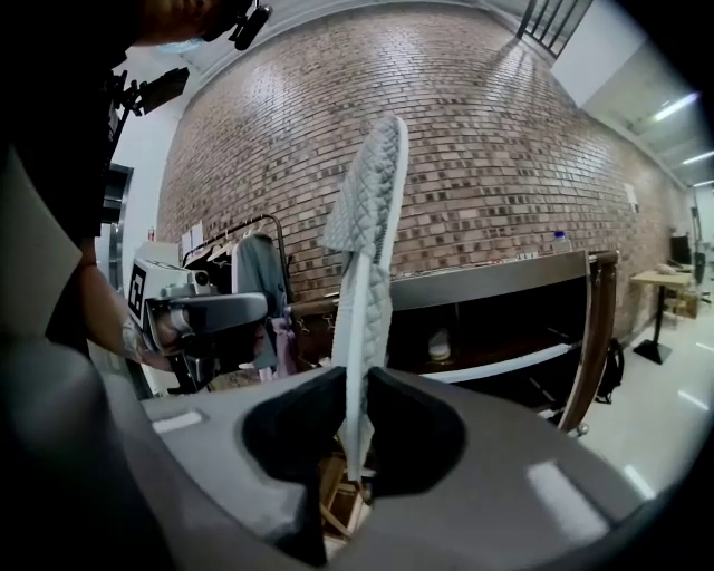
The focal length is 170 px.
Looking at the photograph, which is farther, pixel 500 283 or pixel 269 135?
pixel 269 135

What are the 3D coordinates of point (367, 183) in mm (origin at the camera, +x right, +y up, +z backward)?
(6, 71, -109)

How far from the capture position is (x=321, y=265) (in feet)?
3.192

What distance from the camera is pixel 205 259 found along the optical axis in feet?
2.509

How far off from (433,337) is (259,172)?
5.095 feet

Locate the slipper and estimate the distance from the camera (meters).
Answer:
(365,251), 0.104 meters

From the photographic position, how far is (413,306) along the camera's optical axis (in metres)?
0.419

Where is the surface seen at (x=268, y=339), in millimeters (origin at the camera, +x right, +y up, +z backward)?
(-335, -208, -566)

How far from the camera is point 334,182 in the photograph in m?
0.922

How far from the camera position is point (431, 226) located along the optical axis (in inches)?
33.01

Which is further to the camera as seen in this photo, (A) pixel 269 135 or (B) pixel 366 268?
(A) pixel 269 135

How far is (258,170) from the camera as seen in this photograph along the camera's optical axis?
3.400 ft

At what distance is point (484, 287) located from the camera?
0.370m

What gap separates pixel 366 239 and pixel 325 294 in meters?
0.904

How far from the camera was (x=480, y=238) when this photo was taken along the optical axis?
788 mm

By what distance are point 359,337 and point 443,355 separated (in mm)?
564

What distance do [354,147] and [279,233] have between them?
0.704m

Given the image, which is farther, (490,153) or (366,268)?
(490,153)
